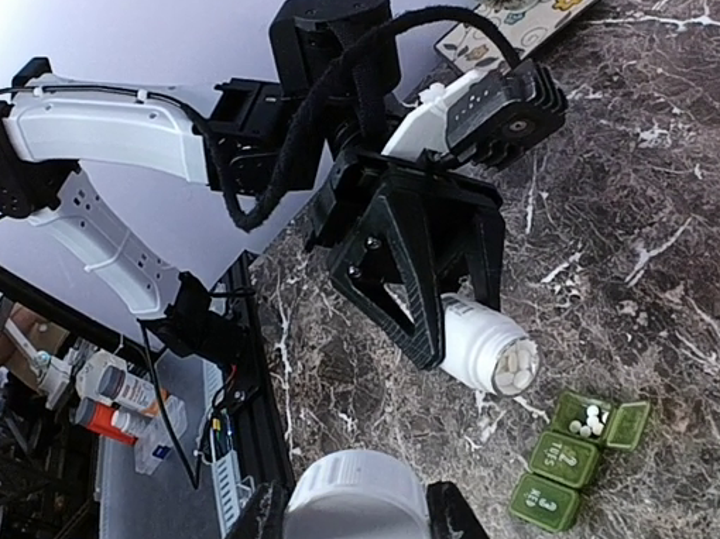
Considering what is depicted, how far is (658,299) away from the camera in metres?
0.29

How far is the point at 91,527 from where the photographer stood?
2.334 ft

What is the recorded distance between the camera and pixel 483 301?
9.04 inches

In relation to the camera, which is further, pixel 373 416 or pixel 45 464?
pixel 45 464

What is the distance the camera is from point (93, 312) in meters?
0.77

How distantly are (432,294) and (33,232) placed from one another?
0.73m

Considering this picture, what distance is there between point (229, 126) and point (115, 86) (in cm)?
11.4

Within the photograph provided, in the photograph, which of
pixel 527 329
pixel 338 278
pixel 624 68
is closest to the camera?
pixel 338 278

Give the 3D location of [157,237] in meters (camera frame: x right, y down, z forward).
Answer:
(-0.330, -0.051, 0.742)

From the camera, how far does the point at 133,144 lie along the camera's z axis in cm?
31.4

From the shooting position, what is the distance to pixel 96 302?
0.76 metres

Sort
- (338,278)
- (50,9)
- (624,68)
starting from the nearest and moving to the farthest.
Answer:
1. (338,278)
2. (624,68)
3. (50,9)

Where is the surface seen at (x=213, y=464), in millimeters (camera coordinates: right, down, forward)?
(-180, 243, 549)

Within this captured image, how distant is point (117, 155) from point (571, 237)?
0.36 meters

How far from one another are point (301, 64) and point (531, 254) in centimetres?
24.4

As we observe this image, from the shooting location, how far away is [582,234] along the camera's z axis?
0.36 metres

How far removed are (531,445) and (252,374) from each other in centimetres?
37.5

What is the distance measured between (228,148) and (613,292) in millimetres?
287

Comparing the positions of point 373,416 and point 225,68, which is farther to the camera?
point 225,68

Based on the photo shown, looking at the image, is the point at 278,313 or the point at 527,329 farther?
the point at 278,313

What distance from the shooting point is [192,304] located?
560 millimetres

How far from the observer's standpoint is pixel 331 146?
303 millimetres

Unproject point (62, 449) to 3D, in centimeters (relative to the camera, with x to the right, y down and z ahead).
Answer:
(-220.4, 135.2, 296.6)
